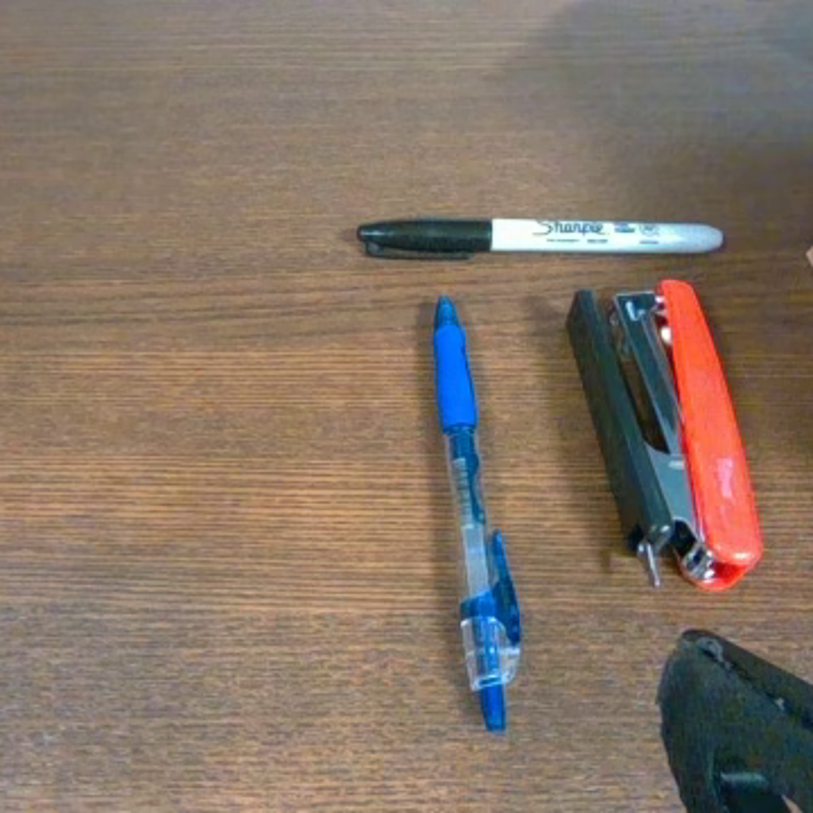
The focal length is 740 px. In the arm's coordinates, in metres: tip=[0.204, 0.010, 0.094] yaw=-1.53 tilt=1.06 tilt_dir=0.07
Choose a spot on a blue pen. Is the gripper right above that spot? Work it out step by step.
Blue pen: at (488, 599)
Going straight down, the gripper lands at: (329, 786)
Offset right in the picture: about 0.045 m
Offset up in the picture: about 0.045 m
Picture right, in the arm's axes = (cos(yaw), sin(yaw)) = (cos(-1.53), sin(-1.53)) = (0.041, -0.999)
Picture up, in the arm's axes = (-sin(yaw), cos(yaw)) = (0.999, 0.041)
Move = offset right * picture right + offset up * picture up = 0.045 * (0.041, -0.999) + 0.045 * (0.999, 0.041) = (0.047, -0.043) m
Target = tip + move = (0.204, 0.010) + (0.047, -0.043) = (0.251, -0.033) m
Distance to move = sqrt(0.047^2 + (-0.043)^2) = 0.064 m
Lined up (within 0.02 m)? 0.064 >= 0.02, so no
